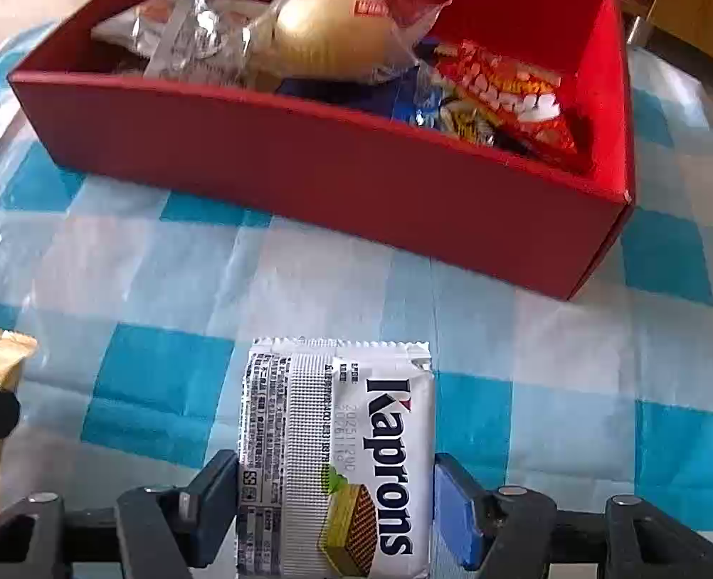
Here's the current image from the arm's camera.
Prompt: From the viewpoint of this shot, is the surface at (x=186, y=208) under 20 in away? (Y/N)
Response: Y

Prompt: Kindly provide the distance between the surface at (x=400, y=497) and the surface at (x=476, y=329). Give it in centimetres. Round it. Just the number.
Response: 10

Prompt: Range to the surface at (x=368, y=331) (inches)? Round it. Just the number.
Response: 8

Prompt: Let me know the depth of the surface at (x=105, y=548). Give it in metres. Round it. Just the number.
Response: 0.08

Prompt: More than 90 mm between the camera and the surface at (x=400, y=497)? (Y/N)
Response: Y

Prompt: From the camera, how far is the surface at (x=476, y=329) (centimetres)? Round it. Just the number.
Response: 21

